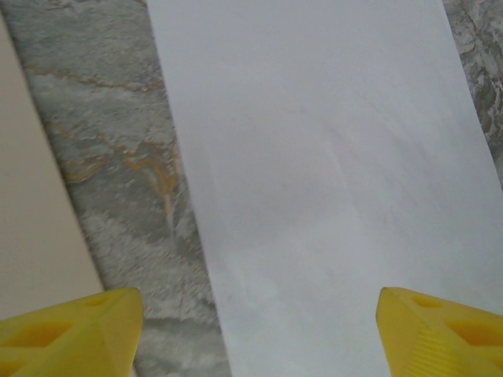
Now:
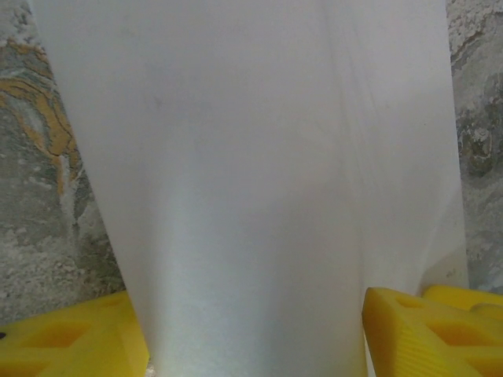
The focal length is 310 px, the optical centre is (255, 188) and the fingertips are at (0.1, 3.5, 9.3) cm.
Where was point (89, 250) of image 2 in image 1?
[182, 245]
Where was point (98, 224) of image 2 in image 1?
[186, 229]
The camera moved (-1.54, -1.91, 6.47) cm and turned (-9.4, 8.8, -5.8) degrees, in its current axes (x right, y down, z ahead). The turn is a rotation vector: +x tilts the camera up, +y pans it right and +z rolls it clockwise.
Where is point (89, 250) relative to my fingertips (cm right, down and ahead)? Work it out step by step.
In image 1: (182, 245)
Lens distortion: small
Corrected for the turn = (182, 245) rotated by (9.4, -8.8, 5.8) degrees = (128, 185)
Parallax in y = 185 - 250 = -65 px
Pixels from centre = 185 - 188 = -3 px
Depth = (focal length × move down - pixels from centre × move ahead) / parallax = (310 × (-1.91) - (-3) × 6.47) / (-65) = (-592.1 - (-19.41)) / (-65) = -572.69 / (-65) = 8.8 cm
Right of the camera = (x - centre x) × depth / focal length = (89 - 255) × 8.8 / 310 = -4.7 cm
Down from the camera = (y - centre y) × depth / focal length = (250 - 188) × 8.8 / 310 = 1.8 cm
From the fingertips = (right, down, depth) - fingertips = (-4.7, 1.8, 8.8) - (0.1, 3.5, 9.3) = (-4.8, -1.7, -0.5) cm
Is that point where the fingertips would close? no
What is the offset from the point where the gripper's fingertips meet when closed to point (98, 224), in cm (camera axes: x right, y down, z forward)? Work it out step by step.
In image 1: (186, 229)
Lens distortion: small
Corrected for the turn = (186, 229) rotated by (9.4, -8.8, 5.8) degrees = (133, 169)
Parallax in y = 169 - 224 = -55 px
Pixels from centre = 169 - 188 = -19 px
Depth = (focal length × move down - pixels from centre × move ahead) / parallax = (310 × (-1.91) - (-19) × 6.47) / (-55) = (-592.1 - (-122.93)) / (-55) = -469.17 / (-55) = 8.5 cm
Right of the camera = (x - centre x) × depth / focal length = (98 - 255) × 8.5 / 310 = -4.3 cm
Down from the camera = (y - centre y) × depth / focal length = (224 - 188) × 8.5 / 310 = 1.0 cm
From the fingertips = (right, down, depth) - fingertips = (-4.3, 1.0, 8.5) - (0.1, 3.5, 9.3) = (-4.4, -2.5, -0.8) cm
Is that point where the fingertips would close? no
